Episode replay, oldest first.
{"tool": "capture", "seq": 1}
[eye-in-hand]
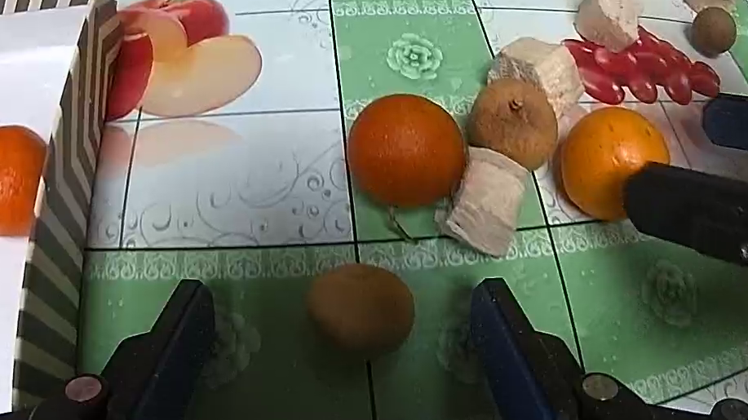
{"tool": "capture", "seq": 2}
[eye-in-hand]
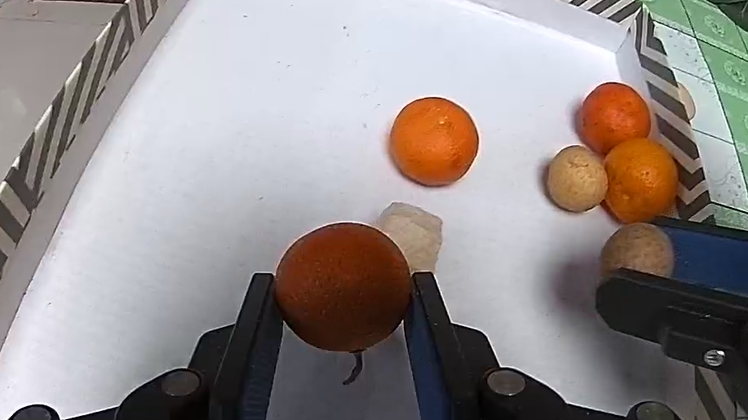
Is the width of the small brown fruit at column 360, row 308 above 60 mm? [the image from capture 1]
no
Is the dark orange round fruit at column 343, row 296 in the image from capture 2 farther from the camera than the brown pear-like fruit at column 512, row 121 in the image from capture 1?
no
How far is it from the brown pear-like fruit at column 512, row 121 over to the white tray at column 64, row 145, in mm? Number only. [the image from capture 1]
120
